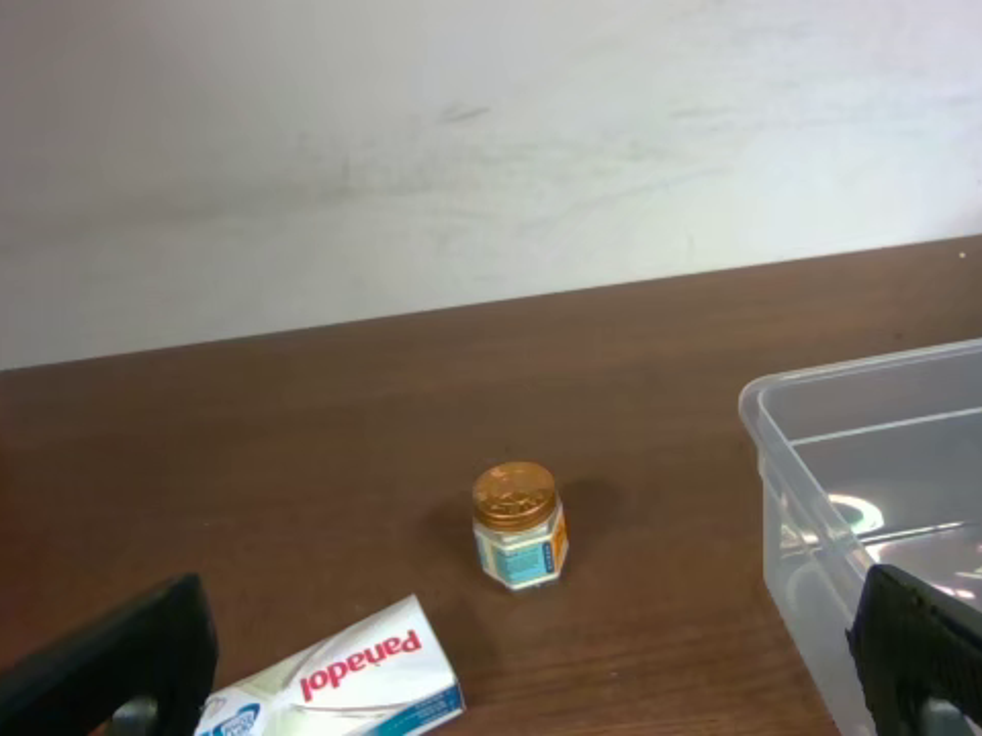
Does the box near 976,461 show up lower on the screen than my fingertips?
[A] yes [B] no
[B] no
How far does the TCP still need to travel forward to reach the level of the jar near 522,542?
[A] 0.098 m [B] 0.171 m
[B] 0.171 m
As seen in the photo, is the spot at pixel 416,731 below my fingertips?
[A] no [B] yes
[B] yes
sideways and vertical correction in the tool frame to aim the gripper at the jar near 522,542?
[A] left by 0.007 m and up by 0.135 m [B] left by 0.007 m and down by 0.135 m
[B] left by 0.007 m and down by 0.135 m
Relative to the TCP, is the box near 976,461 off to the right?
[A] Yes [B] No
[A] Yes
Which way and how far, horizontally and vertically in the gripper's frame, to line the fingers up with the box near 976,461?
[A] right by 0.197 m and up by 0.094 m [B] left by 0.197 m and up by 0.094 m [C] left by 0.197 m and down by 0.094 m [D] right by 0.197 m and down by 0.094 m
[D] right by 0.197 m and down by 0.094 m
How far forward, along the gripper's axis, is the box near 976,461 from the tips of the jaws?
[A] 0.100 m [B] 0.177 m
[B] 0.177 m
